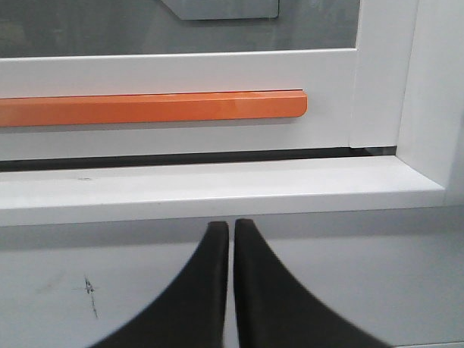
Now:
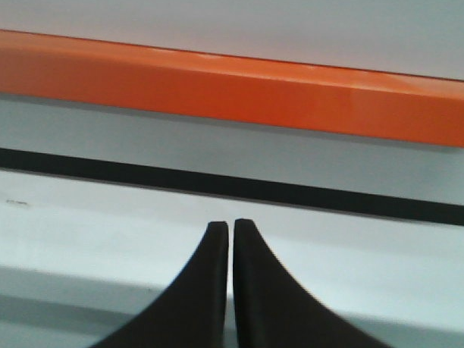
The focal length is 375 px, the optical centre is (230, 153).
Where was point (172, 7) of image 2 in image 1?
[128, 68]
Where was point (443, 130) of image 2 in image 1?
[262, 108]
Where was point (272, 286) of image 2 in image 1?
on the gripper
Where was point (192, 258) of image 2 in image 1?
on the gripper
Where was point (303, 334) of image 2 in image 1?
on the gripper
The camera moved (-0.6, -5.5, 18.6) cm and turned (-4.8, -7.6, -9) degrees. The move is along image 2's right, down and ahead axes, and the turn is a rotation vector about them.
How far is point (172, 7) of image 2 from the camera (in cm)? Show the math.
Match in image 1: (128, 68)
Lens distortion: small
Corrected for the turn = (128, 68) rotated by (4.8, 7.6, 9) degrees = (195, 26)
Disparity in x = 195 - 172 = 23 px
Pixels from centre = 195 - 230 = -35 px
Depth = (focal length * move right - pixels from centre * move ahead) / disparity = (375 * (-0.6) - (-35) * 18.6) / 23 = (-225 - (-651)) / 23 = 426 / 23 = 18.5 cm
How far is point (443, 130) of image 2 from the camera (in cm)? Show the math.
Match in image 1: (262, 108)
Lens distortion: small
Corrected for the turn = (262, 108) rotated by (4.8, 7.6, 9) degrees = (323, 84)
Disparity in x = 323 - 443 = -120 px
Pixels from centre = 323 - 230 = 93 px
Depth = (focal length * move right - pixels from centre * move ahead) / disparity = (375 * (-0.6) - 93 * 18.6) / (-120) = (-225 - 1729.8) / (-120) = -1954.8 / (-120) = 16.3 cm
